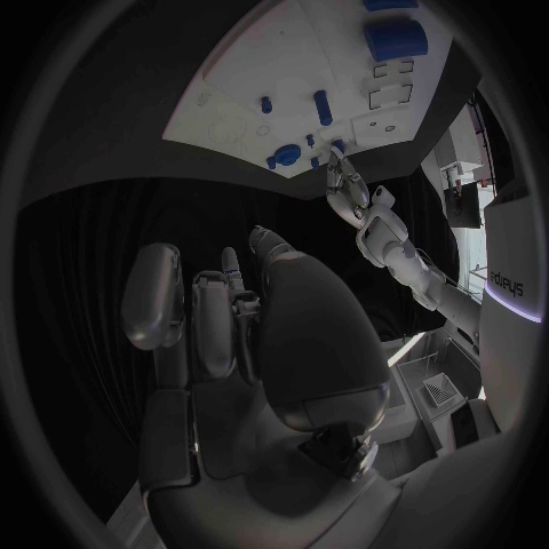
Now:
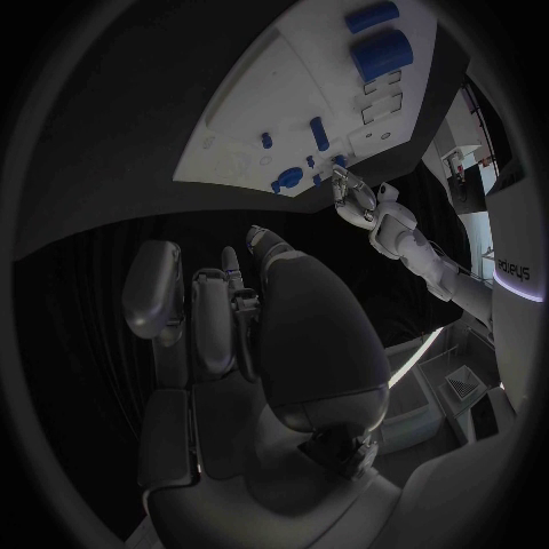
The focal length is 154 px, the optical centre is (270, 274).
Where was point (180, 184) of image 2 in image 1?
[170, 144]
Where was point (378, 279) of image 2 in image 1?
[365, 276]
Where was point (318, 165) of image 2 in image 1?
[317, 147]
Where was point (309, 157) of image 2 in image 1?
[309, 135]
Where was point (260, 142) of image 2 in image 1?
[258, 106]
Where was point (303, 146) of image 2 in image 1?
[304, 121]
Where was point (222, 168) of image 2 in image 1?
[216, 132]
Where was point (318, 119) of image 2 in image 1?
[323, 93]
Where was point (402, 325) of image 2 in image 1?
[385, 324]
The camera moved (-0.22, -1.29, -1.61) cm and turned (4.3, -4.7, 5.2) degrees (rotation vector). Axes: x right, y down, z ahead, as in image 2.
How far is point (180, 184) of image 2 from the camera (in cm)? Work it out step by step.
Match in image 1: (170, 144)
Lens distortion: too large to triangulate
Depth by eye ~ 22.6 cm
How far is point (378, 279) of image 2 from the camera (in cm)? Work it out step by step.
Match in image 1: (365, 276)
Lens distortion: too large to triangulate
Depth by eye ~ 93.7 cm
